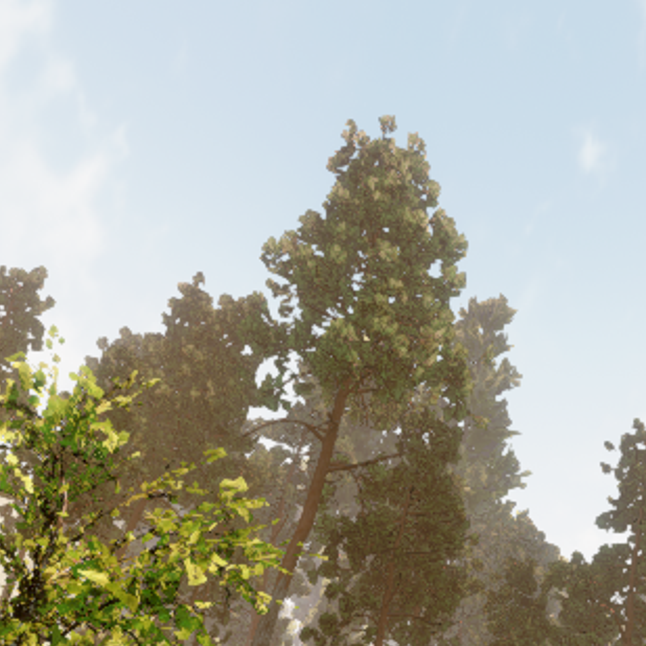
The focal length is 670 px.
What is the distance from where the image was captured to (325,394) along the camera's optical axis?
56.8 metres

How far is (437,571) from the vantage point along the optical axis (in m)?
45.4

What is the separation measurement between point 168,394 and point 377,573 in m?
20.8

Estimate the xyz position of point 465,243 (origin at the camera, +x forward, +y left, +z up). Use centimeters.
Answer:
(5713, -1115, 576)

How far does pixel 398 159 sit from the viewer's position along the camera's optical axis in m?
61.6

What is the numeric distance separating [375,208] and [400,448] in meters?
19.3

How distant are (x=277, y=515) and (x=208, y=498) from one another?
62.6 ft

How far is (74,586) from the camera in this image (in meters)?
9.82

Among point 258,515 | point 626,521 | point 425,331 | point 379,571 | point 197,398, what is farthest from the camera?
point 258,515

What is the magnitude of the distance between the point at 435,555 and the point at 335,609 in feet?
100

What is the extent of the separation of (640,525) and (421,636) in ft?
71.2

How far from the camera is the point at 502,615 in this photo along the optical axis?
52411 mm

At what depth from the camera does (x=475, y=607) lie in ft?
234

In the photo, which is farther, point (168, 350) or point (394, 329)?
point (168, 350)

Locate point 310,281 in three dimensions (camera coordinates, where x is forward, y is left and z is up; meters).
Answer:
(50.63, 1.12, 2.63)

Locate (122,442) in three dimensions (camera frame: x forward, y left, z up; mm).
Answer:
(12243, 3834, -2295)

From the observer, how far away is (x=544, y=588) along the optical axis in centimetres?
5485

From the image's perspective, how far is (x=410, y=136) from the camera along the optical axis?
206 ft

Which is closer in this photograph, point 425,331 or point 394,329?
point 394,329

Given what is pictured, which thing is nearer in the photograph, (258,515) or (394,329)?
(394,329)

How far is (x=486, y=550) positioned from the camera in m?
77.0

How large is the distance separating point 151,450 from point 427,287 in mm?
24616

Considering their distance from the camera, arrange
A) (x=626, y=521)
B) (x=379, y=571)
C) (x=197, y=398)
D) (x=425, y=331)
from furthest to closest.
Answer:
(x=626, y=521)
(x=197, y=398)
(x=425, y=331)
(x=379, y=571)
